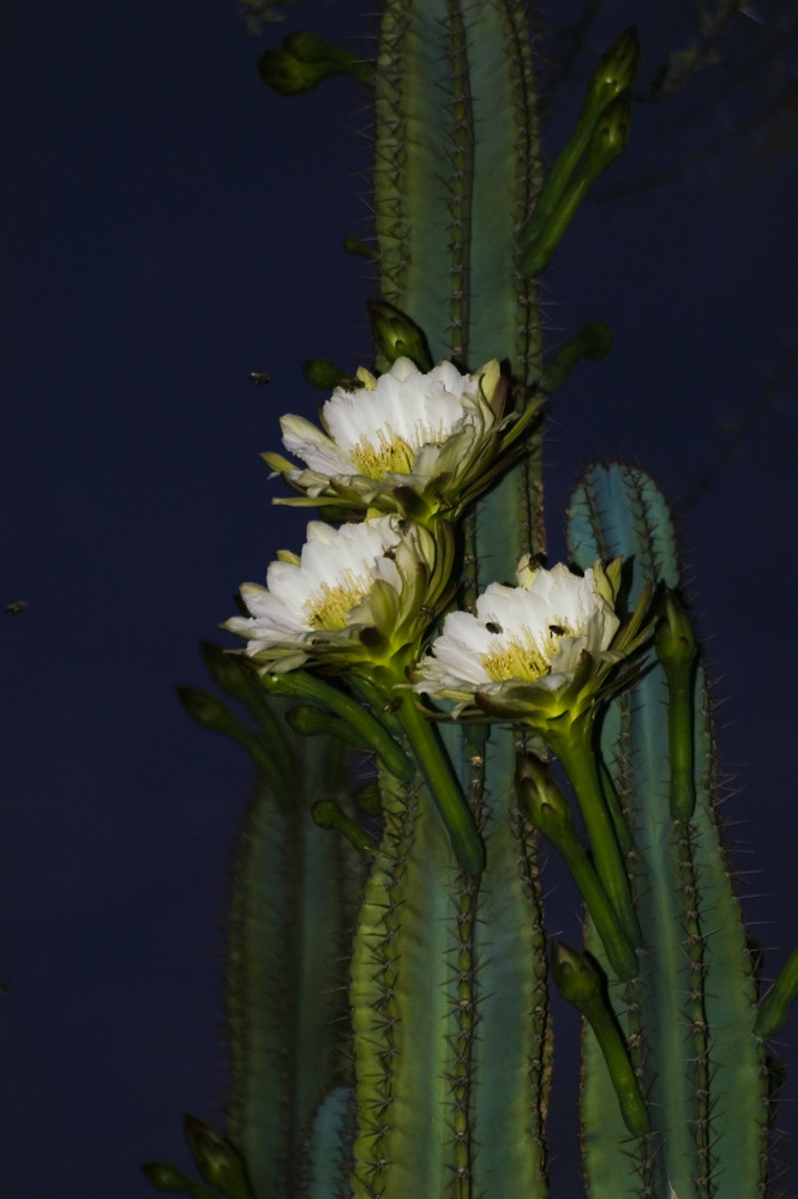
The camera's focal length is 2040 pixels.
Input: The white cactus flower @ [400, 441] is how far from the camera in inches?
Output: 44.3 inches
Input: Let me know the length of the green flower bud @ [678, 703]. Give it in inches.
Output: 4.9 inches
Input: How far off is the green flower bud @ [678, 703] from whoever took this picture in inches?
Output: 44.5 inches
Input: Judging from the image, how far is the white cactus flower @ [400, 441] from the green flower bud @ [678, 703] in inches?
Output: 8.3 inches
